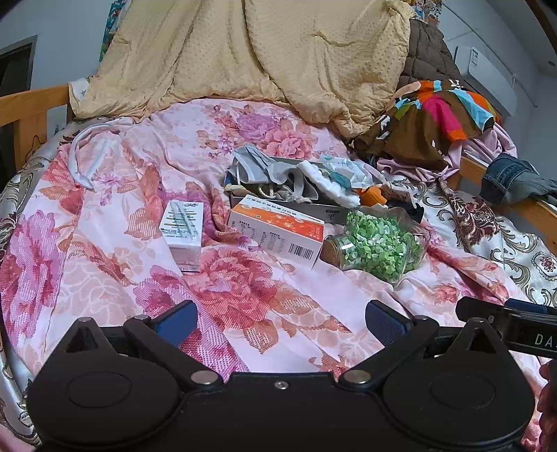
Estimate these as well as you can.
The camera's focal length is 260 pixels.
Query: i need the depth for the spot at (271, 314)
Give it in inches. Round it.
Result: approx. 9 inches
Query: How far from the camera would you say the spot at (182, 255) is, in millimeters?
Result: approx. 260 millimeters
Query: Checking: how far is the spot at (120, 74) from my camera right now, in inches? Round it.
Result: approx. 26 inches
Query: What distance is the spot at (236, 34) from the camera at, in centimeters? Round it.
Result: approx. 76 centimeters
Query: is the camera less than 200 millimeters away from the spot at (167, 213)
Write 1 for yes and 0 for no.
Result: 0
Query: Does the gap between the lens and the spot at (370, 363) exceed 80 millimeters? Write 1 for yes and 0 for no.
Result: 0
